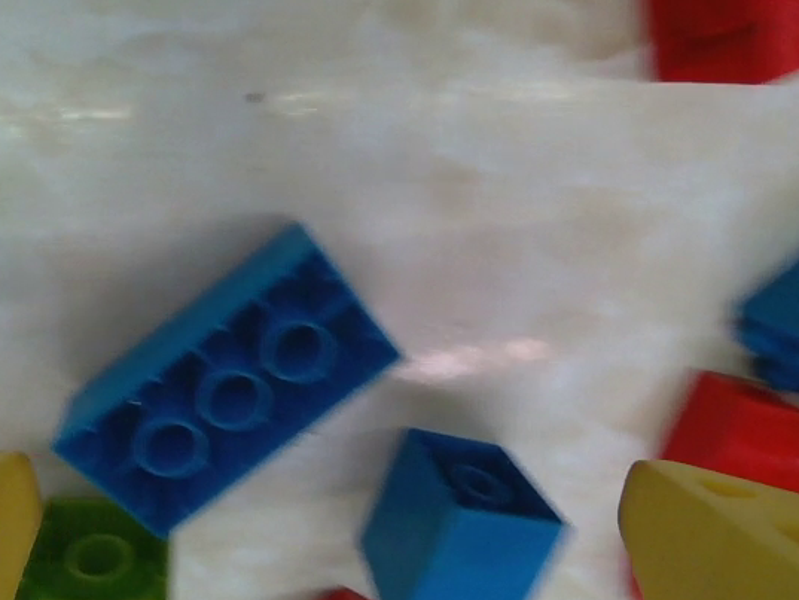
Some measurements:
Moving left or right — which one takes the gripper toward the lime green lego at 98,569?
Left
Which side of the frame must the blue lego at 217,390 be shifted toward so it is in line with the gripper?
Right
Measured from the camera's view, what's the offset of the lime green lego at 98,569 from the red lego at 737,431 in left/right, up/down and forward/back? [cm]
Left 16.2 centimetres; down 2.3 centimetres; back 2.9 centimetres
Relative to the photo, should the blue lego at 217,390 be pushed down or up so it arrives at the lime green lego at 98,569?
Down
